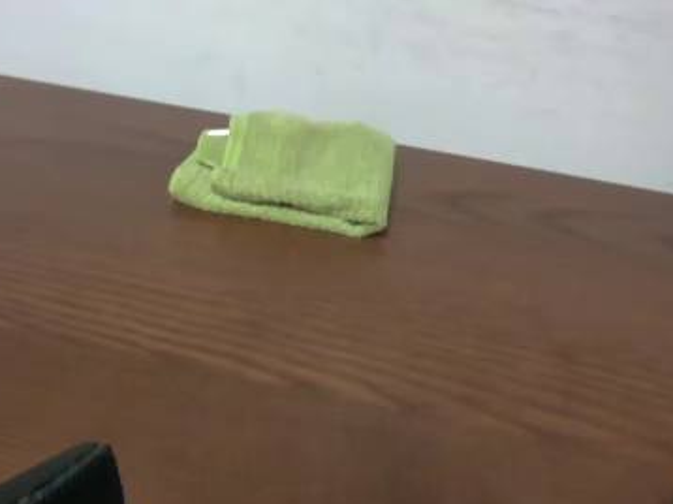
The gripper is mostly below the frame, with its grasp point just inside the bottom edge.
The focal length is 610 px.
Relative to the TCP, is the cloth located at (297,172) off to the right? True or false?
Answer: false
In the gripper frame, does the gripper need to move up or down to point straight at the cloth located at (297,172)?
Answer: down
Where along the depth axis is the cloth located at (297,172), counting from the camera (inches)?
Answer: 18.9 inches
